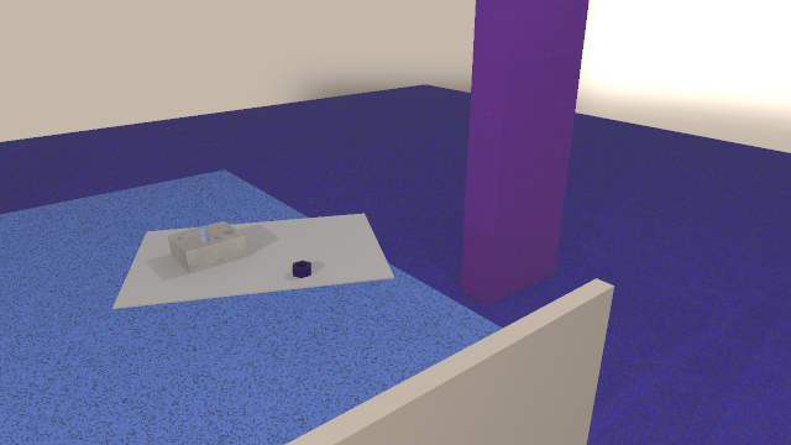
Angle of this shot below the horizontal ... 23°
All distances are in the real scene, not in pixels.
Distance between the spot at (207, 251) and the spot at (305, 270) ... 14.8 cm
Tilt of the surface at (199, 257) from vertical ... 0°
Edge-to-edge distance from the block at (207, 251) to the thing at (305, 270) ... 9.1 cm
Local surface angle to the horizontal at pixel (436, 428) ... 90°
